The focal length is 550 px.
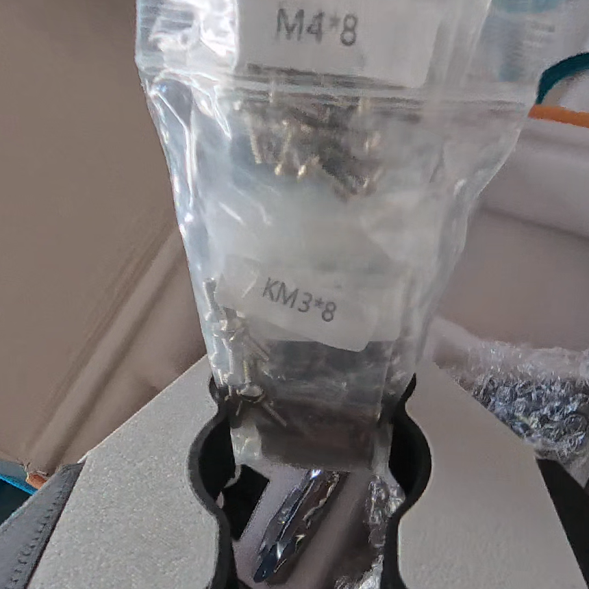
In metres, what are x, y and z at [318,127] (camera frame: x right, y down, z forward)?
(0.004, -0.023, 0.087)

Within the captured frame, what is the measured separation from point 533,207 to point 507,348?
13.3cm

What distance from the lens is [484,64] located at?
0.285ft

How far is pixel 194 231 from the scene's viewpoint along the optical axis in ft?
0.331

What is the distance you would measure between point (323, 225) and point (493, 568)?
5.7cm

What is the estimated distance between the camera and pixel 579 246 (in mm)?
377

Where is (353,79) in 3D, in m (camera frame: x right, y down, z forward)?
(0.009, -0.029, 0.084)

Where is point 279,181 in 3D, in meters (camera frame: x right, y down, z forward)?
(-0.002, -0.017, 0.091)

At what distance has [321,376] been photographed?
0.340 ft

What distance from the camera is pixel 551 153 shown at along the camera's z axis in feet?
1.142

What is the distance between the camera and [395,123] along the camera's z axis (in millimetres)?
86

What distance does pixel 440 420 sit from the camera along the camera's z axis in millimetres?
99

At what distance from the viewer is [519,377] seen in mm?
279

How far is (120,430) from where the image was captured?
99 mm
